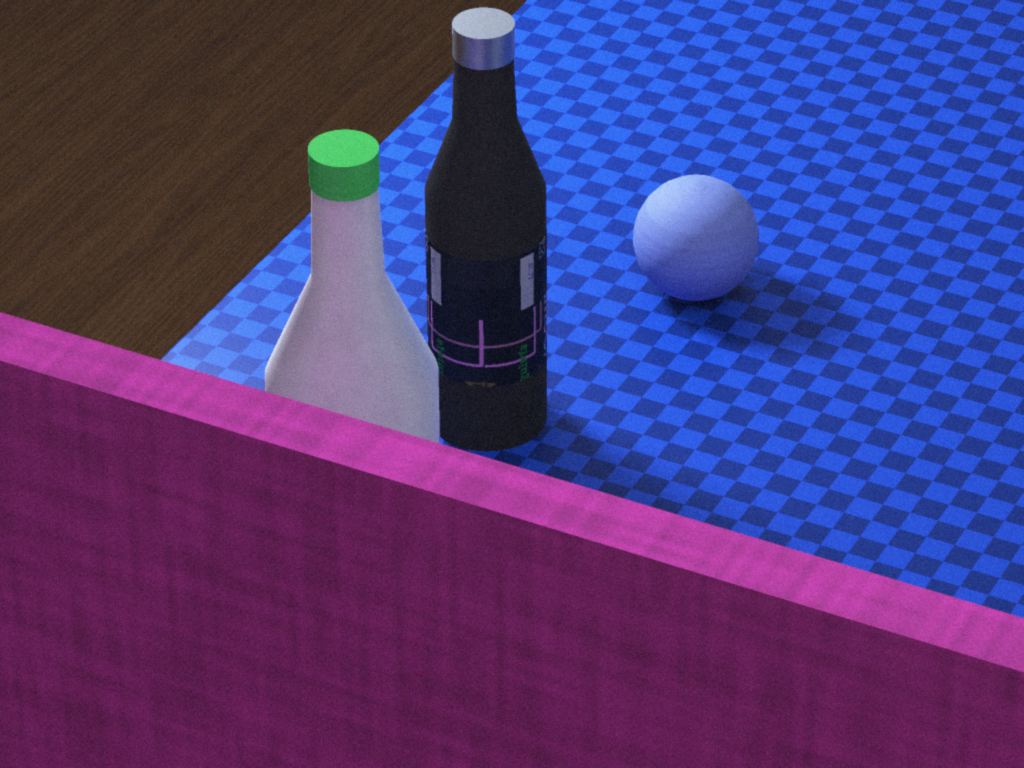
Tell me the distance between the camera and the bottle near (487, 250).
192 centimetres
Camera-to-point (421, 240) range?
215 centimetres
What is the depth value of the ball near (696, 237)?
205 centimetres
does the camera sit more than 100 centimetres from point (683, 19)
(Y/N)
Y
Is point (703, 468) or point (602, 41) the nearer one?
point (703, 468)
